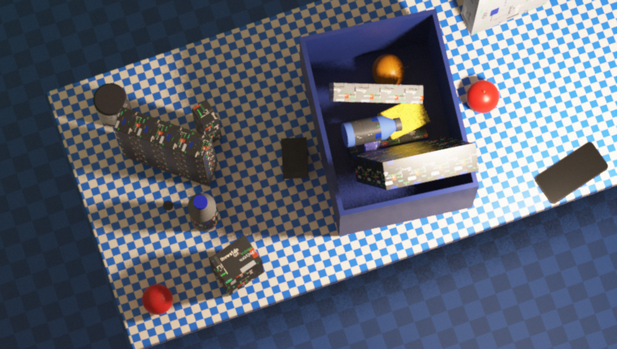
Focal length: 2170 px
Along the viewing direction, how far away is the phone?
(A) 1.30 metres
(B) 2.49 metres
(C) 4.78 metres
C
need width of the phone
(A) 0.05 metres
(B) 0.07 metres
B
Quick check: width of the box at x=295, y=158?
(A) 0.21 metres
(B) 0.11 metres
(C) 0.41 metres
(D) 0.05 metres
D
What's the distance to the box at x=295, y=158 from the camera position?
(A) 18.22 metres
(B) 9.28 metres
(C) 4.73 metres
C
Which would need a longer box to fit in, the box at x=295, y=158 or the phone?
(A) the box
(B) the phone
B
